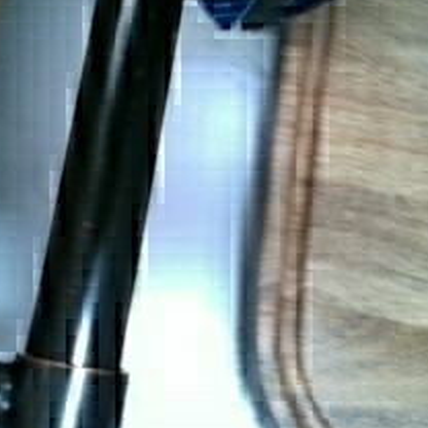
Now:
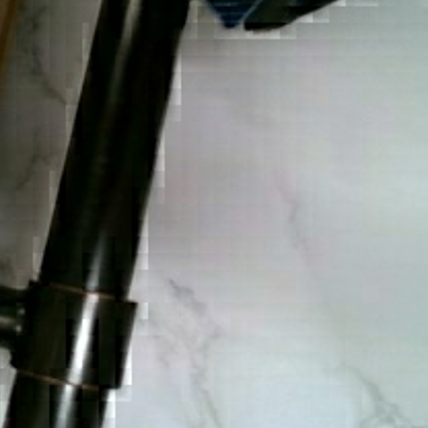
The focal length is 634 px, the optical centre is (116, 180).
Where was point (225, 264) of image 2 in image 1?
out of view
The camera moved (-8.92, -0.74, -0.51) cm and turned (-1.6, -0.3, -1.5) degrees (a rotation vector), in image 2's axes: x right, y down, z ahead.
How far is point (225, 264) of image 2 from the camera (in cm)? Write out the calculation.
Same point in image 1: out of view, so can't triangulate
Depth ≈ 22.9 cm
